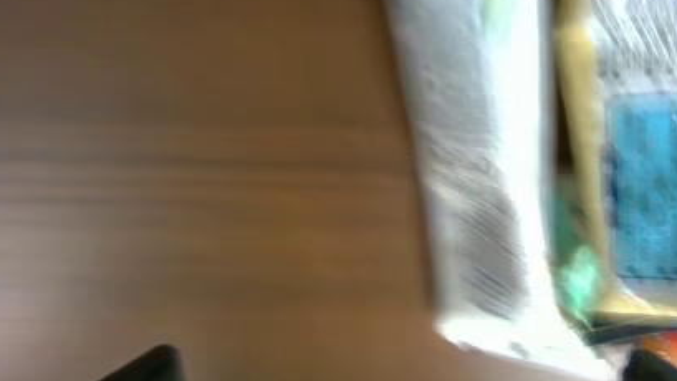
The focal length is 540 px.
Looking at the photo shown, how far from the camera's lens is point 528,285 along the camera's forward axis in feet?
0.60

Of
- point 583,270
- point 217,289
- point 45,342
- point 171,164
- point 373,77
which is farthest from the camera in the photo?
point 45,342

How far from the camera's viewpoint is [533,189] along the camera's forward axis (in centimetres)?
16.4

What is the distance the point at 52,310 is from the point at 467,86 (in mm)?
248

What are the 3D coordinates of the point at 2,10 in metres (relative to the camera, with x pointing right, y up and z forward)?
(-0.134, 0.073, 0.230)

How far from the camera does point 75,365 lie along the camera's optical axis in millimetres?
310

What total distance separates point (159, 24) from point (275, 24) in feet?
0.15

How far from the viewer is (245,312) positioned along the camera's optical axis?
0.28m

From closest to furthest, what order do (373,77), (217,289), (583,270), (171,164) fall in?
(583,270) < (373,77) < (171,164) < (217,289)

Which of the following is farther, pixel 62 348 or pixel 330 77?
pixel 62 348

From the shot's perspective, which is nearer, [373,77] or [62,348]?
[373,77]

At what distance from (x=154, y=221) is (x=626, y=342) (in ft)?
0.69

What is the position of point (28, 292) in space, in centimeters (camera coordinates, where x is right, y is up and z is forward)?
(-15.6, -5.2, 29.3)

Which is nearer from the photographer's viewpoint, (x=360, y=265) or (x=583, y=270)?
(x=583, y=270)

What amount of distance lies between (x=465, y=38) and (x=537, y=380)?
19.5 cm

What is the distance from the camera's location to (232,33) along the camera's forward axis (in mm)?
218

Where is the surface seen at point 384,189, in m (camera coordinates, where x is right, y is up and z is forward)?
(0.021, 0.000, 0.236)

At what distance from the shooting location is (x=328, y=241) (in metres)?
0.25

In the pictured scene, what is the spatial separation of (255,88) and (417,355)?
15.4cm

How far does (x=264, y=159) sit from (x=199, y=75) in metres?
0.04

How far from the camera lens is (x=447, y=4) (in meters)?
0.15

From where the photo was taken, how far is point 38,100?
0.24m

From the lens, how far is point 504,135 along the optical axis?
15.9 cm
